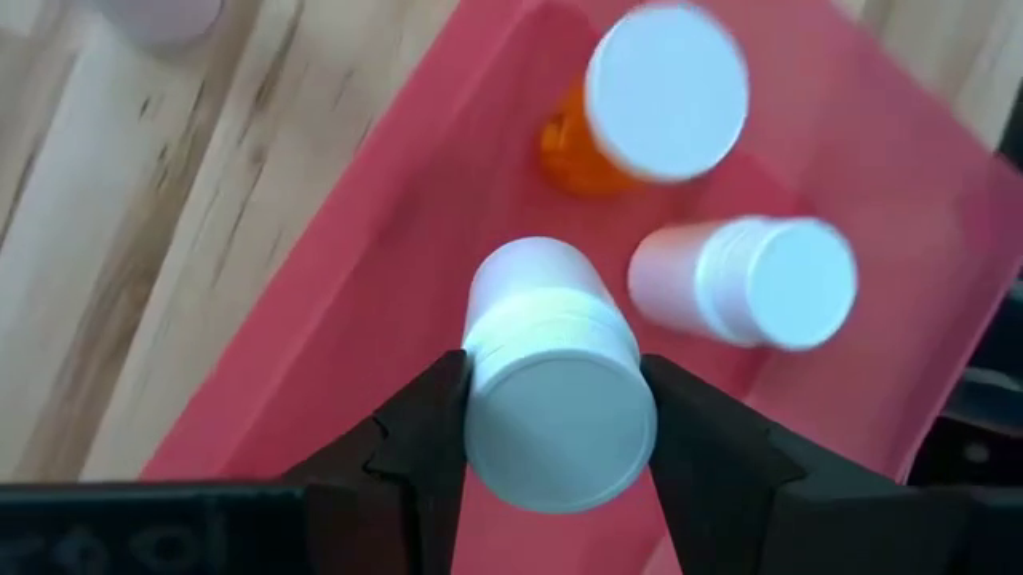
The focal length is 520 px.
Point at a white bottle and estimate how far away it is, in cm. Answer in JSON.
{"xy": [563, 414], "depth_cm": 9.1}
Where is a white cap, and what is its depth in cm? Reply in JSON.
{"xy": [665, 72], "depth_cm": 13.7}
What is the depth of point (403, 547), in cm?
6.0
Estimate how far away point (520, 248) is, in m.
0.142
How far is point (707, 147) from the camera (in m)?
0.139
